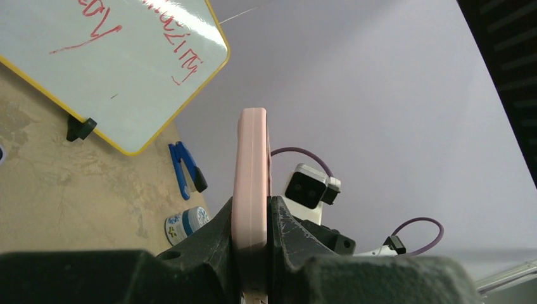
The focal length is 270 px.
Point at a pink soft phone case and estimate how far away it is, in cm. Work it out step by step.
Pixel: (252, 167)
Edges: (232, 205), (266, 206)
Apparent size = sqrt((266 - 232)^2 + (206 - 205)^2) = 34 px
Real size ≈ 1.2 cm
Distance from the camera = focal length * real size / apparent size = 270 * 1.2 / 34 = 9.5 cm
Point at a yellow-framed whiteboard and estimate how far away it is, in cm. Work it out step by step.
Pixel: (120, 57)
Edges: (22, 77), (211, 77)
Apparent size = 211 - 22 = 189 px
Real size ≈ 27.6 cm
Distance from the camera = focal length * real size / apparent size = 270 * 27.6 / 189 = 39.4 cm
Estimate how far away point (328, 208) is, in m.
0.820
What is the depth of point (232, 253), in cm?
8.7
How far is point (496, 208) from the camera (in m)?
0.789
